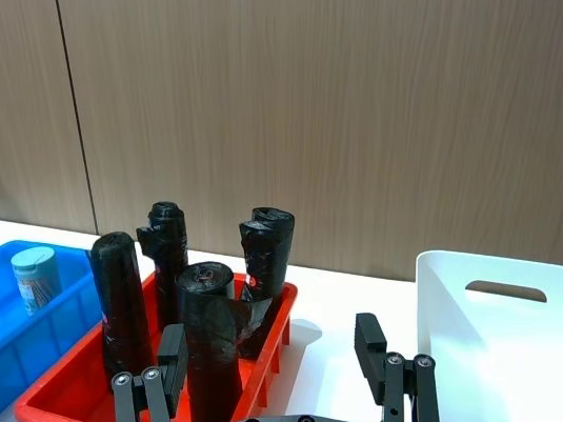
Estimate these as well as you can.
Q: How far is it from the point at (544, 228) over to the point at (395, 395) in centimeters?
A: 51.3cm
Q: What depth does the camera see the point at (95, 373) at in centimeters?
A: 39.2cm
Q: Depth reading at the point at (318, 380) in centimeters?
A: 44.2cm
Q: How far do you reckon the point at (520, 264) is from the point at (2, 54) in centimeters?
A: 81.3cm
